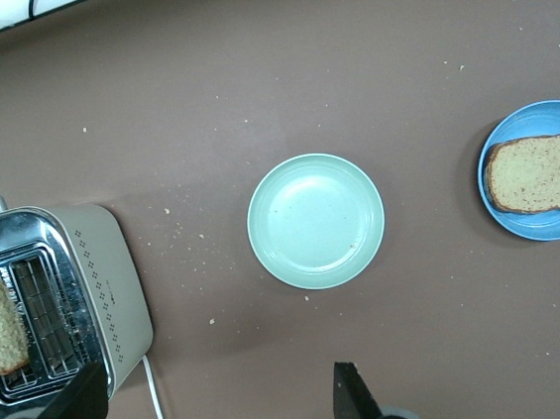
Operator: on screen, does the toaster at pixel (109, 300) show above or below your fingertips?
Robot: Above.
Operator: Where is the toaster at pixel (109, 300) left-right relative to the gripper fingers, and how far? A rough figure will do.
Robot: Left: 16 centimeters.
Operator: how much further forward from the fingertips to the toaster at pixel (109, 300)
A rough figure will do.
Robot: 30 centimeters.
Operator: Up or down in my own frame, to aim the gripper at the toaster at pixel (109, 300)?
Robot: Down.
